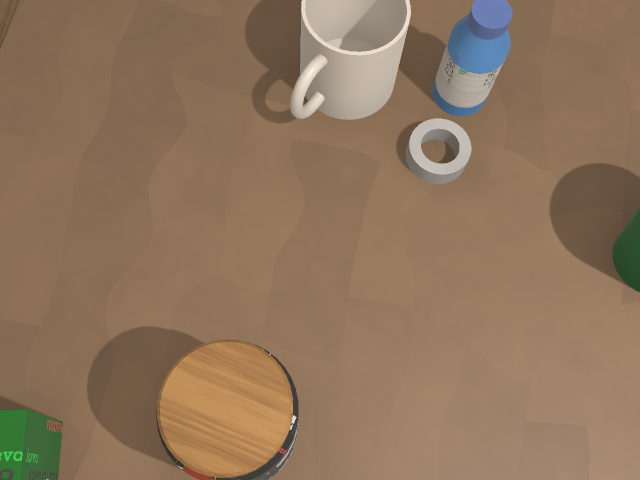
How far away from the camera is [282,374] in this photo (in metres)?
0.425

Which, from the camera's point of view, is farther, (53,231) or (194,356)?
(53,231)

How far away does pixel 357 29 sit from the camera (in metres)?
0.639

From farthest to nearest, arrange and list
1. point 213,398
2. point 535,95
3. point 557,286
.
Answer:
point 535,95 → point 557,286 → point 213,398

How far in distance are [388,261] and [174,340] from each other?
0.584ft

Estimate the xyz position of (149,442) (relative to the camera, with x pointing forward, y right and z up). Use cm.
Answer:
(53.4, -12.4, -14.7)

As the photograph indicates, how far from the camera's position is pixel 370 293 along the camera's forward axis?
1.897 feet

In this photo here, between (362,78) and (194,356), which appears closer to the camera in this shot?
(194,356)

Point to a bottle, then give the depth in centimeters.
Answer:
(473, 58), 55.8 centimeters

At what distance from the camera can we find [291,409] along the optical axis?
42.0cm

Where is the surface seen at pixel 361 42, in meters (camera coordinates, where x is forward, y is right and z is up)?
(0.652, 0.037, 0.175)

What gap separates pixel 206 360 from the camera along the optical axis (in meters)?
0.426

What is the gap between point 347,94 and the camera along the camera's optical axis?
59.1cm

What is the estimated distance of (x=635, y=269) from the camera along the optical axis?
1.833 feet

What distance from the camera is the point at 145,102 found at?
0.628 m

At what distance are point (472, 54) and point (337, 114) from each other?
0.412ft

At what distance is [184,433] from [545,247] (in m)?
0.334

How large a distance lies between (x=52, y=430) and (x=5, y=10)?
1.393 m
